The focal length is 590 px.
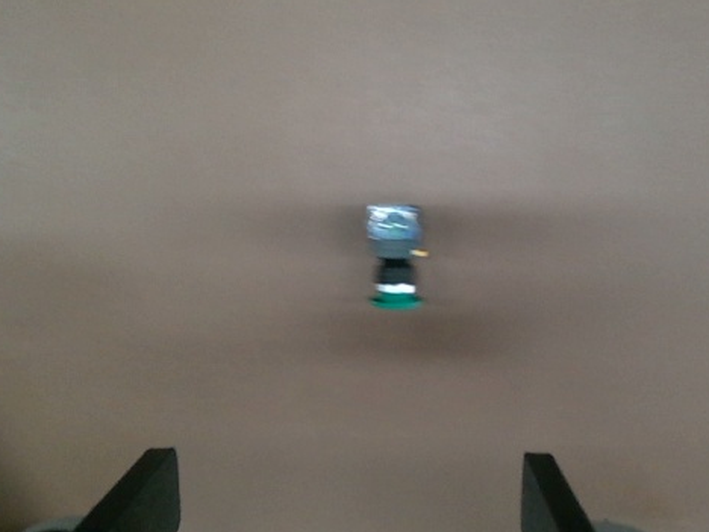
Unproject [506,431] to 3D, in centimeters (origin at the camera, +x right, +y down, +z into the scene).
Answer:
(12.5, 13.5, 47.4)

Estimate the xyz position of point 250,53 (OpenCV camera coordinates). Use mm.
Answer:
(-79, -163, 451)

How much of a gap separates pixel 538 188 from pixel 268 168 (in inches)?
8.24

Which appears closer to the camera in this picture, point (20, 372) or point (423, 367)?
point (423, 367)

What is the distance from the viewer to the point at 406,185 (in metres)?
0.45

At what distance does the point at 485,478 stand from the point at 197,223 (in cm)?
31.7

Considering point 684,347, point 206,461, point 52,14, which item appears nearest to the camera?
point 684,347

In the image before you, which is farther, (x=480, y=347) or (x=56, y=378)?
(x=56, y=378)

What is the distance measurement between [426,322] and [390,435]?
0.10 meters

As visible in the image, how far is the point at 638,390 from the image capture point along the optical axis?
451 millimetres

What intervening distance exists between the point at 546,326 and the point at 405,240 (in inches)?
5.25

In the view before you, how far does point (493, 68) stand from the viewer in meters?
0.42

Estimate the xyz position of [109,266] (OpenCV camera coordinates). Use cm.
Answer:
(-20.4, 0.0, 50.3)

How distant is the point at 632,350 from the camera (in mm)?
446

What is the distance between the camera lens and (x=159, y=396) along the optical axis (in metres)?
0.52

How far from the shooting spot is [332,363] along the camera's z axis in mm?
487

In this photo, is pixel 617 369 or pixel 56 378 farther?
pixel 56 378

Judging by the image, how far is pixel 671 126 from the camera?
412mm

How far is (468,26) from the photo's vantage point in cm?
42.2

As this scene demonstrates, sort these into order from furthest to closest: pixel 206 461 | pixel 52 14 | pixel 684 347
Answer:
pixel 206 461 > pixel 52 14 > pixel 684 347

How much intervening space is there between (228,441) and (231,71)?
0.31 metres

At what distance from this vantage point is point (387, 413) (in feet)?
1.60

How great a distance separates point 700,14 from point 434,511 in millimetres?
439
